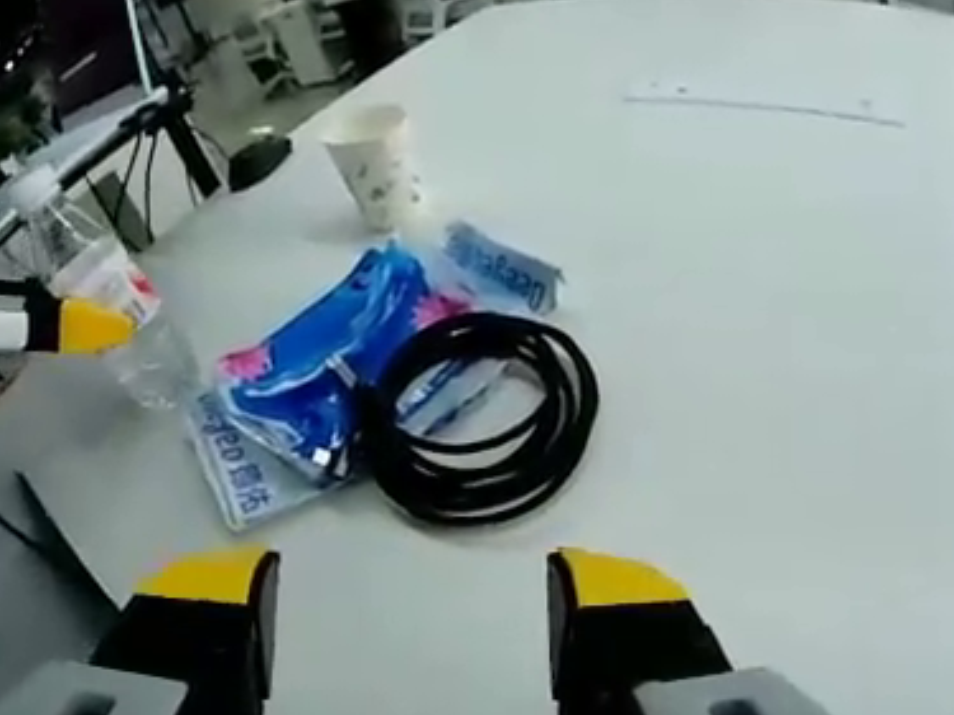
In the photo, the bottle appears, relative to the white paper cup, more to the left.
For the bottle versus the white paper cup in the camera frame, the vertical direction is down.
